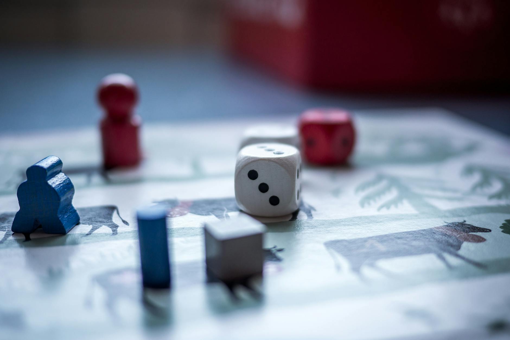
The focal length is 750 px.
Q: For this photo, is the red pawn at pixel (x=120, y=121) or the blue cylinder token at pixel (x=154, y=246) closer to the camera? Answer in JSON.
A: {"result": "blue cylinder token"}
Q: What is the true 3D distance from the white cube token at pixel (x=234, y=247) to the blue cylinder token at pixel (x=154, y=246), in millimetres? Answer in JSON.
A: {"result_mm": 16}
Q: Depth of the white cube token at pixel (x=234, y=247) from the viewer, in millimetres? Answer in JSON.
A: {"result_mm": 147}
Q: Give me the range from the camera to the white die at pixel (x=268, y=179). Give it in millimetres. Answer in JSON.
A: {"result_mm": 170}
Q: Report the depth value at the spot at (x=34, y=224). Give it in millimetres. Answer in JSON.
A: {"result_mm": 166}
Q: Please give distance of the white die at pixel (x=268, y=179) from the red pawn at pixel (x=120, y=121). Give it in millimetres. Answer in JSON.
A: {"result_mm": 63}
